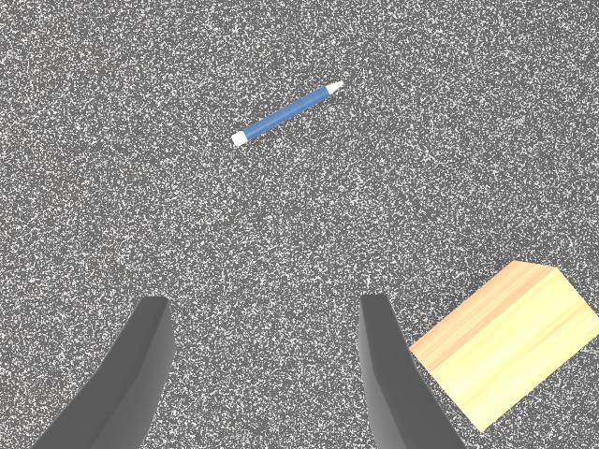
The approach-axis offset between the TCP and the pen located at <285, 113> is 22.8 centimetres.
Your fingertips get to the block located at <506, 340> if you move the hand 12.5 centimetres right, 10.5 centimetres down and 12.3 centimetres forward.
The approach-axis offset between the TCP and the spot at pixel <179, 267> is 18.9 centimetres.
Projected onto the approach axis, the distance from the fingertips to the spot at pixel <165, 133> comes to 22.9 centimetres.
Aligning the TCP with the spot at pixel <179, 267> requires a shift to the left.
